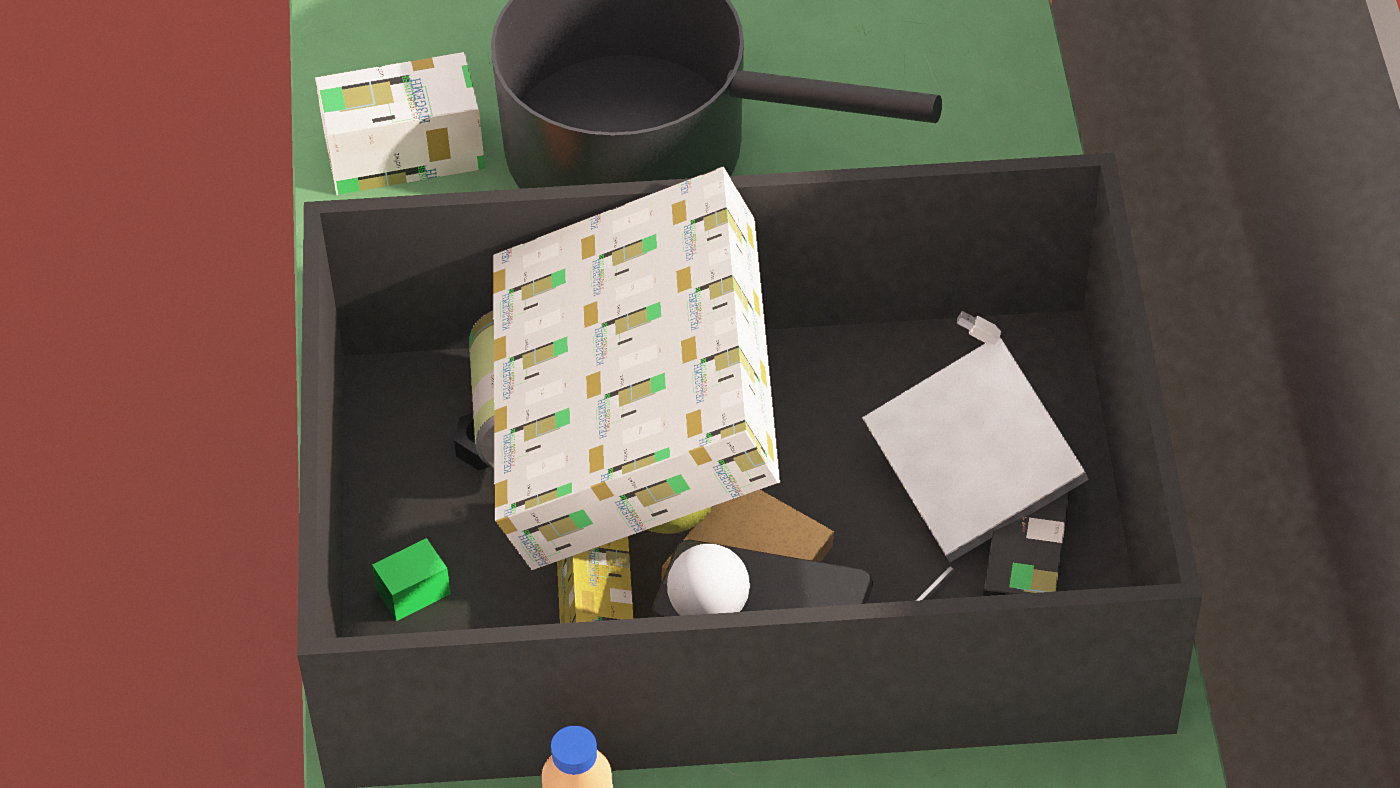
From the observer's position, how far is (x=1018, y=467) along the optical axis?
92.02 inches

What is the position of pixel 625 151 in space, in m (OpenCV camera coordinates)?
(-0.058, -0.188, 2.481)

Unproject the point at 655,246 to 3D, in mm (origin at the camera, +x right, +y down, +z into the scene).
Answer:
(-32, -106, 2301)

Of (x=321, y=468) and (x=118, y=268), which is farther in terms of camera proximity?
(x=118, y=268)

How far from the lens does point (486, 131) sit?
2.627 m

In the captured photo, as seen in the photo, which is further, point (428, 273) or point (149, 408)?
point (149, 408)

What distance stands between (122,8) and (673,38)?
4.440 ft

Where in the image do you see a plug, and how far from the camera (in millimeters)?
[979,328], 2359 millimeters

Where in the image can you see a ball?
(707, 581)

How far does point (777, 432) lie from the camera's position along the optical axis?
2.426 m

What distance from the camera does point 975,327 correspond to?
2.359 meters

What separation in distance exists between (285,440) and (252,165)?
15.80 inches

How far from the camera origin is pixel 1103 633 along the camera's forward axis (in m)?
2.151

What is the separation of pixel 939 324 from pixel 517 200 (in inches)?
14.13

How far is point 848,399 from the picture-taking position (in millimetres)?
2444

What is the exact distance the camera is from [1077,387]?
2.447 metres

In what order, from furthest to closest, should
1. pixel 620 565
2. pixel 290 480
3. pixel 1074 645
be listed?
pixel 290 480 > pixel 620 565 > pixel 1074 645

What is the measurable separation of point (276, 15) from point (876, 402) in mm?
1567

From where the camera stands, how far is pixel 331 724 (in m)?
2.176
